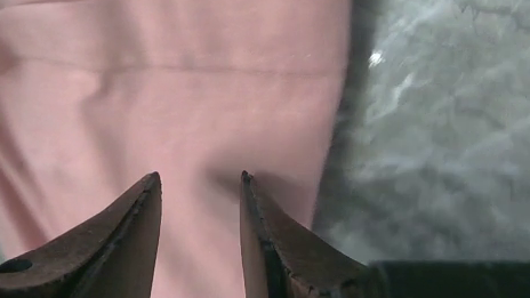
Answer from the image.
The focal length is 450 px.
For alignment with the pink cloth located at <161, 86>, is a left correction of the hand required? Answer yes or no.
yes
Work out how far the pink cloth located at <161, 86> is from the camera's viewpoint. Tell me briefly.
Somewhere near 165 mm.
